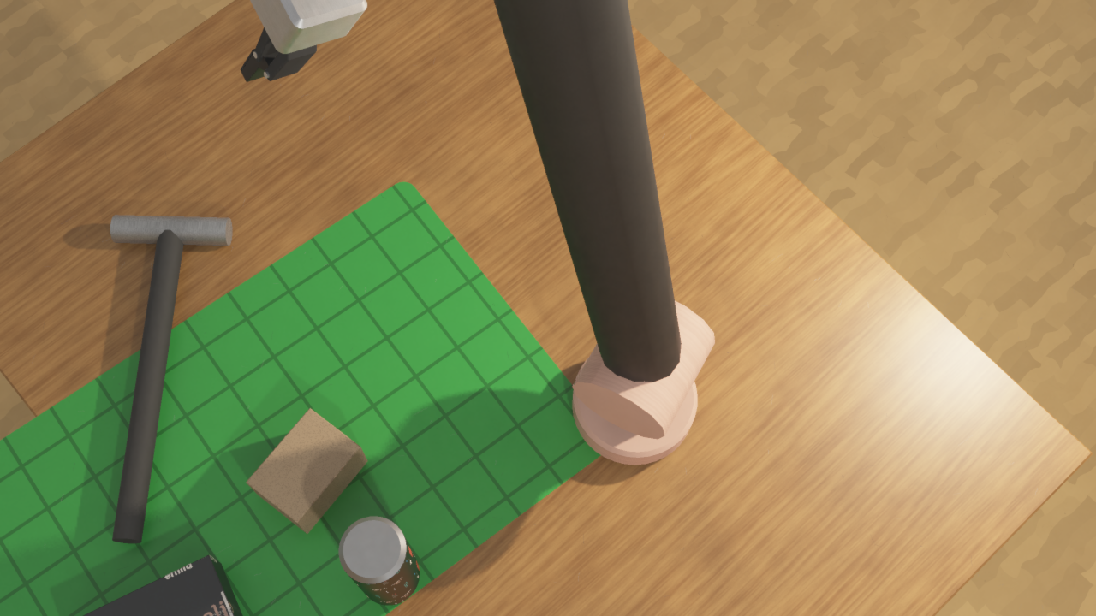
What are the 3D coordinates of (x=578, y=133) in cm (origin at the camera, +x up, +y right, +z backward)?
(9.5, 1.7, -67.4)

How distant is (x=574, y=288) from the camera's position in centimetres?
118.9

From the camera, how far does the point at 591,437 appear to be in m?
1.103

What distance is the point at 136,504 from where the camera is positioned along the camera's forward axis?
108.4 cm

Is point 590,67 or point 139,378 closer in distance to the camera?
point 590,67

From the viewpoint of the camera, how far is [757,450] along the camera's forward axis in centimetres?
113.4

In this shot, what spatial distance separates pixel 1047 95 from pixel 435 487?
1.591 meters

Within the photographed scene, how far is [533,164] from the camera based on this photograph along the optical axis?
4.059ft

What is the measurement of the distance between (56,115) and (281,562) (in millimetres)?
1384

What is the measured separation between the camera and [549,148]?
0.701m

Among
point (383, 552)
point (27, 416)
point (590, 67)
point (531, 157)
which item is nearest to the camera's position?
point (590, 67)

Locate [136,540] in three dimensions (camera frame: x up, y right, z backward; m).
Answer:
(-0.204, -0.360, -1.078)

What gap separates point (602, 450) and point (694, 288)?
19.2 cm

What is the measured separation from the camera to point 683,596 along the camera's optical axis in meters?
1.085

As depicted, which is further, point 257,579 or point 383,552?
point 257,579

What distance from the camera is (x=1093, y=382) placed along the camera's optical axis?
6.655 feet

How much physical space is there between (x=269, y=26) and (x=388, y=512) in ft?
1.642
